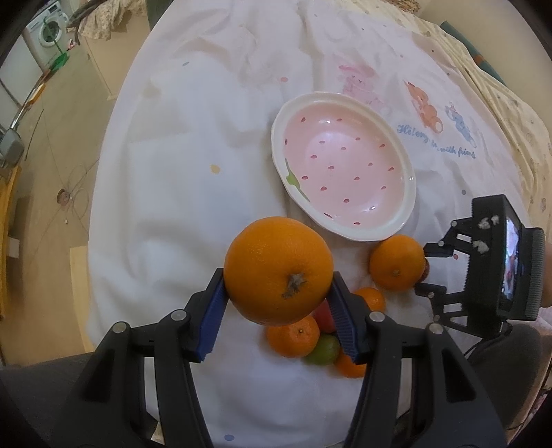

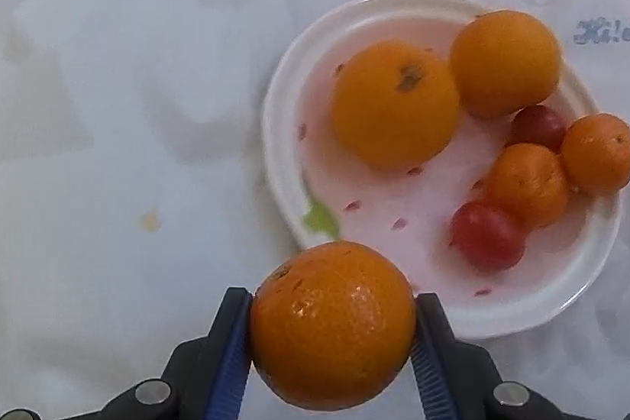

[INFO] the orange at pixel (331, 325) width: 4.1 cm
